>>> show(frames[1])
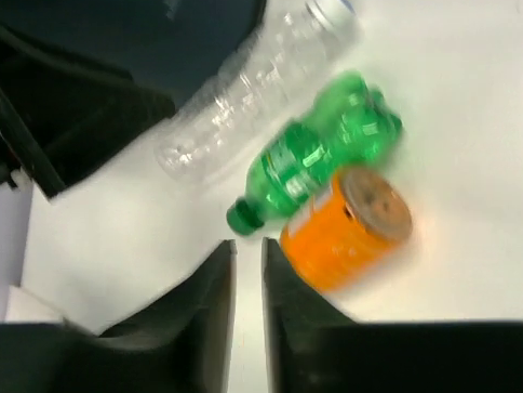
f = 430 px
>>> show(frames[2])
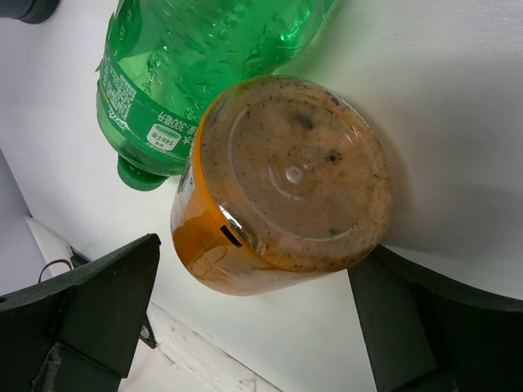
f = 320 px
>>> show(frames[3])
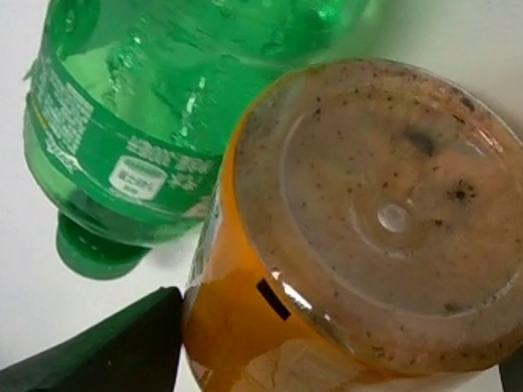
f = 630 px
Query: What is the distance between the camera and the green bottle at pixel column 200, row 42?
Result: The green bottle at pixel column 200, row 42 sits about 12.8 cm away.
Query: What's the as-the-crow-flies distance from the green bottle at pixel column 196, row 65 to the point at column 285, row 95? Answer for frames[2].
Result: Around 2.9 cm.
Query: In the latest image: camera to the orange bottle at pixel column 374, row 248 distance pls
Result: Roughly 9.6 cm.
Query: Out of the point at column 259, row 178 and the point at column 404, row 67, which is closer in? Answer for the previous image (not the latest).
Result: The point at column 259, row 178, I think.
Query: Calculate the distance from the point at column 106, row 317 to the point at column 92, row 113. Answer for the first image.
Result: That's roughly 39.1 cm.
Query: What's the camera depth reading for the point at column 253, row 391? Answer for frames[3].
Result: 11.6 cm, roughly.
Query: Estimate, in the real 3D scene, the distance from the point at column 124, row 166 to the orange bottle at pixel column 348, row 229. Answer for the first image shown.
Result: I'd say 36.4 cm.
